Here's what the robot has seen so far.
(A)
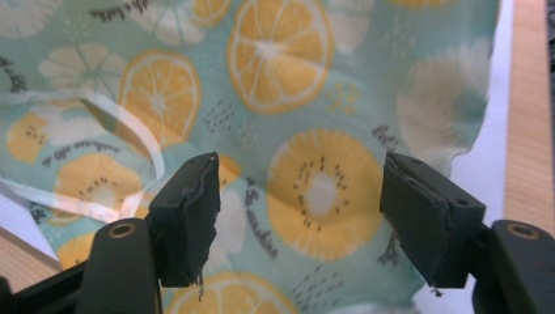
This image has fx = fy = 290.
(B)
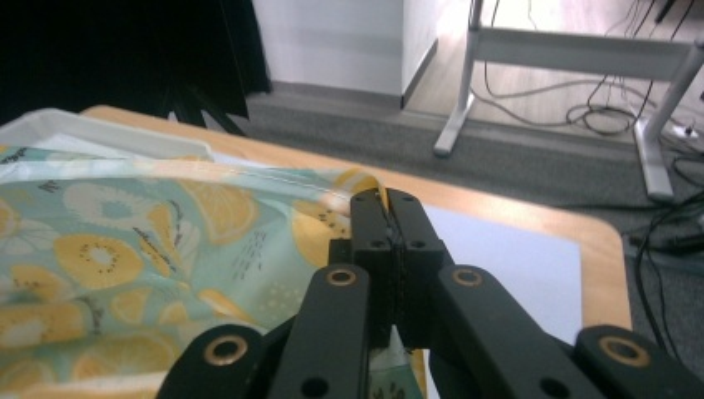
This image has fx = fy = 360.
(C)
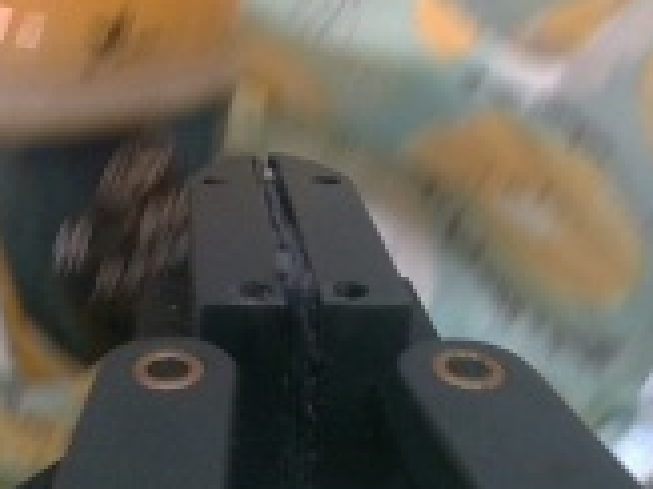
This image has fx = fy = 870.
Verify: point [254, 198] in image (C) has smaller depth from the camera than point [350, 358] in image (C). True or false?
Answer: false
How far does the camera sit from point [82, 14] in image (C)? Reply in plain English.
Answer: The distance between the lens and point [82, 14] in image (C) is 11.1 centimeters.
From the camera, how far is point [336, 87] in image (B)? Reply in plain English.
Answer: The depth of point [336, 87] in image (B) is 183.8 centimeters.
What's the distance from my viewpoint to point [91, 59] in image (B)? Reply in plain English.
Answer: Point [91, 59] in image (B) is at a depth of 122.2 centimeters.
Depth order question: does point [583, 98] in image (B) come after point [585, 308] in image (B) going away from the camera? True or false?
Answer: true
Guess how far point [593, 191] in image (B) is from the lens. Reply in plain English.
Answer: The camera's distance to point [593, 191] in image (B) comes out to 127.3 centimeters.
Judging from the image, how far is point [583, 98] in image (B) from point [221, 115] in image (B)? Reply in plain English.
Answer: The distance separating point [583, 98] in image (B) and point [221, 115] in image (B) is roughly 168.4 centimeters.
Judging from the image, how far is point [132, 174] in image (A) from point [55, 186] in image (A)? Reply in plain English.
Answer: A straight line from point [132, 174] in image (A) to point [55, 186] in image (A) would be 3.6 centimeters long.
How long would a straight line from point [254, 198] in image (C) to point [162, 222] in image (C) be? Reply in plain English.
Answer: distance from point [254, 198] in image (C) to point [162, 222] in image (C) is roughly 3.9 centimeters
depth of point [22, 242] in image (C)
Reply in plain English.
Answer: Point [22, 242] in image (C) sits 14.3 centimeters from the camera.
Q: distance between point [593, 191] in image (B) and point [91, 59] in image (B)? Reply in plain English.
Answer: Measured point to point, point [593, 191] in image (B) and point [91, 59] in image (B) are 180.3 centimeters apart.
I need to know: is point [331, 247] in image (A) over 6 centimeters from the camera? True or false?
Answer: true
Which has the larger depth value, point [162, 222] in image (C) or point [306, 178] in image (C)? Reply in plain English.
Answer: From the camera's viewpoint, the farther of point [162, 222] in image (C) and point [306, 178] in image (C) is point [162, 222] in image (C).
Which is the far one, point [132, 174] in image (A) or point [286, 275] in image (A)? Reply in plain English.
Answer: Of point [132, 174] in image (A) and point [286, 275] in image (A), the one sitting further away is point [132, 174] in image (A).
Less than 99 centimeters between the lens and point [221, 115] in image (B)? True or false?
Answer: false
